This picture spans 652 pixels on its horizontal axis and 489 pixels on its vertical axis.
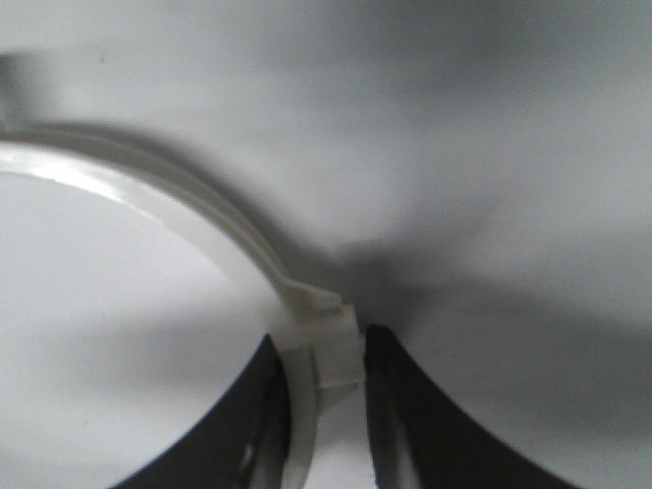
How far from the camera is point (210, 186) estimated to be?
0.381 feet

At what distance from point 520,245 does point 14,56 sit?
119 mm

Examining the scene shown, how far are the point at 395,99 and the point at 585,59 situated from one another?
0.131 feet

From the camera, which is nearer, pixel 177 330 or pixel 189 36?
pixel 189 36

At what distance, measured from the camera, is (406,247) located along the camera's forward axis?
0.119 m

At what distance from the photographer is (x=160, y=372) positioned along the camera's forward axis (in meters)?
0.131

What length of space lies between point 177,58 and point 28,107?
3.5 cm

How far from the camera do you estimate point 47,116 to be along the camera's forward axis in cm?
11.2

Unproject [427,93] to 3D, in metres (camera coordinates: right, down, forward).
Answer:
(0.023, -0.030, 0.109)

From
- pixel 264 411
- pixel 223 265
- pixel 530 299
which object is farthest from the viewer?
pixel 530 299

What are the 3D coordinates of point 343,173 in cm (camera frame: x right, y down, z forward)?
(0.5, -1.3, 11.4)

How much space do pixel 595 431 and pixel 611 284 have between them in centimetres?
4.1

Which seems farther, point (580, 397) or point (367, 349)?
point (580, 397)

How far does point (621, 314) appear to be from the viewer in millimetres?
122

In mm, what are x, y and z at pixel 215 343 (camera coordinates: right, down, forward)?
(-27, 28, 128)

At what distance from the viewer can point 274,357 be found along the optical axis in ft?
0.327

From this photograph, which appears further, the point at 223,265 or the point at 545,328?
the point at 545,328

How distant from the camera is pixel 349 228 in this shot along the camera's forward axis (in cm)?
11.8

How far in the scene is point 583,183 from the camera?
114mm

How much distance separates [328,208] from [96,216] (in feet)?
0.180

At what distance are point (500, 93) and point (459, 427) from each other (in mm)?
70

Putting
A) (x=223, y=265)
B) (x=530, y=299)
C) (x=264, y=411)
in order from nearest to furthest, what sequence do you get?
(x=264, y=411)
(x=223, y=265)
(x=530, y=299)

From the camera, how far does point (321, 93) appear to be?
0.359 ft
